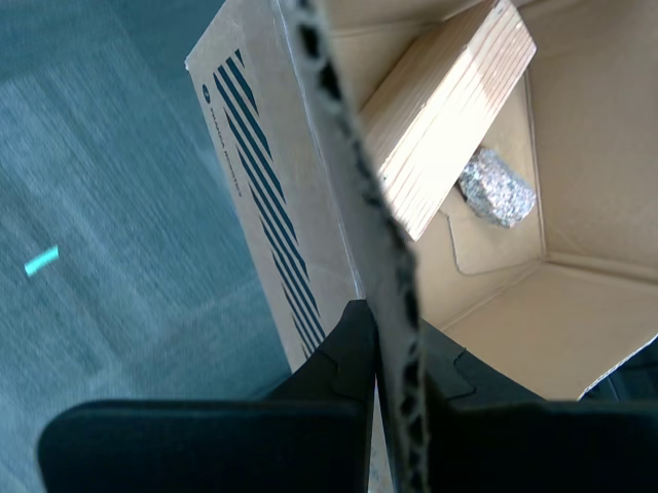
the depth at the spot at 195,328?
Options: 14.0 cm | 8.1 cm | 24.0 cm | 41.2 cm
24.0 cm
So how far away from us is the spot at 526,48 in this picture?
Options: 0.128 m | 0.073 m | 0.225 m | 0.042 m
0.225 m
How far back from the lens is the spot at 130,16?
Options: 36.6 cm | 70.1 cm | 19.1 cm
19.1 cm
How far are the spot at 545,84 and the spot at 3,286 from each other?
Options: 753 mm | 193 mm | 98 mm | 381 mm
381 mm
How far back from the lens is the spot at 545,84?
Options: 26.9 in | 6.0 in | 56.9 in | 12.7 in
12.7 in
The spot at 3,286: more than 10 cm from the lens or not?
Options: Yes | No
Yes
